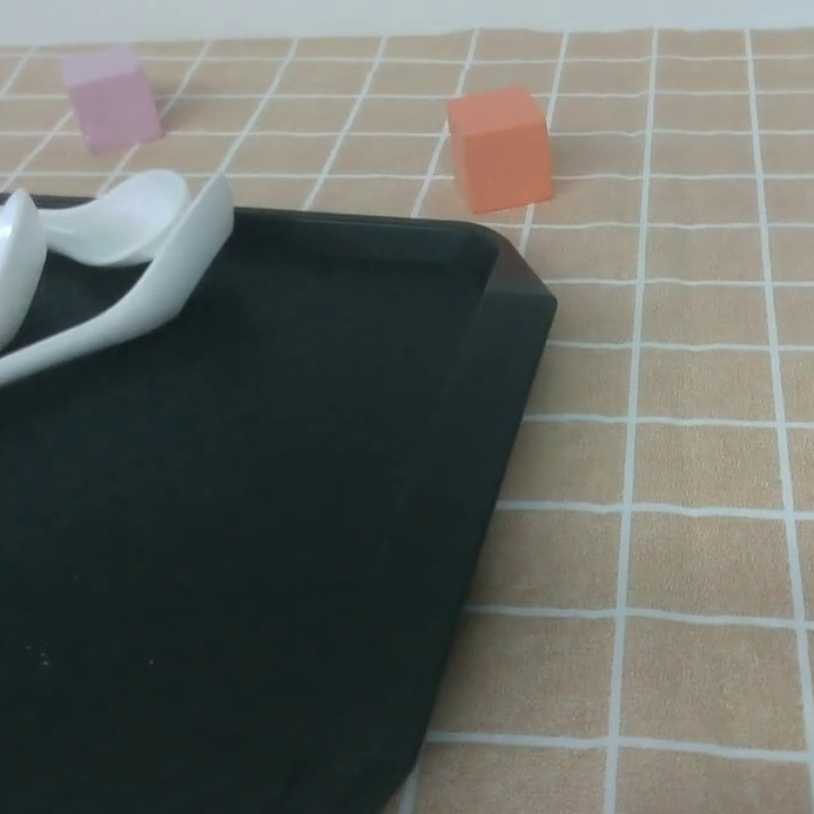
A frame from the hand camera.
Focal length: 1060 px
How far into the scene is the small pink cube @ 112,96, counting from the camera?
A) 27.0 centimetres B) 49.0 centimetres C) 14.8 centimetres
B)
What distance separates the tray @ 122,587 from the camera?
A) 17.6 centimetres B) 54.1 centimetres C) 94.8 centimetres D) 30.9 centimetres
D)
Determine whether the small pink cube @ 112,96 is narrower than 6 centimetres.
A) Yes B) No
A)
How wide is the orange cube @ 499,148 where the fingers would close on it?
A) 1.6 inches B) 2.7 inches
A)
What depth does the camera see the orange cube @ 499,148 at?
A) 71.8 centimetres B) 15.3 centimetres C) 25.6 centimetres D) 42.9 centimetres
D)
